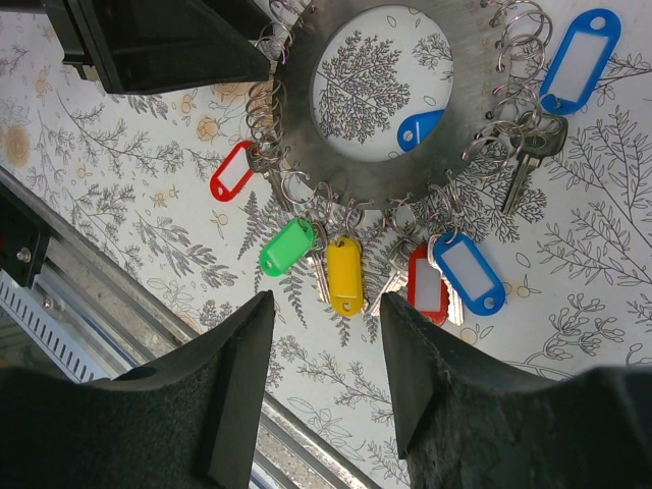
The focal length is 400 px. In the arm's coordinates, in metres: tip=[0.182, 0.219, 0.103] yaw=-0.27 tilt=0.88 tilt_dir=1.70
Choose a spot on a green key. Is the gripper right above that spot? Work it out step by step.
Green key: pixel (288, 247)
Spot straight below the gripper: (399, 268)
Offset right in the image: about -0.072 m
Offset up in the image: about 0.011 m
Image right, in the arm's axes = (cos(yaw), sin(yaw)) = (cos(-0.27), sin(-0.27)) = (0.964, -0.267)
Image up, in the arm's axes = (-sin(yaw), cos(yaw)) = (0.267, 0.964)
Move = offset right * image right + offset up * image up = -0.072 * (0.964, -0.267) + 0.011 * (0.267, 0.964) = (-0.066, 0.030) m
New position = tip + move = (0.182, 0.219) + (-0.066, 0.030) = (0.116, 0.249) m
Distance to move = sqrt((-0.066)^2 + 0.030^2) = 0.072 m
Lined up (within 0.02 m)? 0.072 >= 0.02, so no
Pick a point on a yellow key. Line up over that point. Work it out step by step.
Yellow key: pixel (342, 254)
Spot straight below the gripper: (399, 268)
Offset right in the image: about -0.033 m
Offset up in the image: about 0.007 m
Image right, in the arm's axes = (cos(yaw), sin(yaw)) = (cos(-0.27), sin(-0.27)) = (0.964, -0.267)
Image up, in the arm's axes = (-sin(yaw), cos(yaw)) = (0.267, 0.964)
Move = offset right * image right + offset up * image up = -0.033 * (0.964, -0.267) + 0.007 * (0.267, 0.964) = (-0.030, 0.016) m
New position = tip + move = (0.182, 0.219) + (-0.030, 0.016) = (0.152, 0.235) m
Distance to move = sqrt((-0.030)^2 + 0.016^2) = 0.034 m
Already lined up (within 0.02 m)? 0.034 >= 0.02, so no
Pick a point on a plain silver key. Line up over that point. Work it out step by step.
Plain silver key: pixel (546, 142)
Spot straight below the gripper: (399, 268)
Offset right in the image: about 0.075 m
Offset up in the image: about 0.067 m
Image right, in the arm's axes = (cos(yaw), sin(yaw)) = (cos(-0.27), sin(-0.27)) = (0.964, -0.267)
Image up, in the arm's axes = (-sin(yaw), cos(yaw)) = (0.267, 0.964)
Move = offset right * image right + offset up * image up = 0.075 * (0.964, -0.267) + 0.067 * (0.267, 0.964) = (0.090, 0.045) m
New position = tip + move = (0.182, 0.219) + (0.090, 0.045) = (0.272, 0.264) m
Distance to move = sqrt(0.090^2 + 0.045^2) = 0.101 m
Already lined up (within 0.02 m)? 0.101 >= 0.02, so no
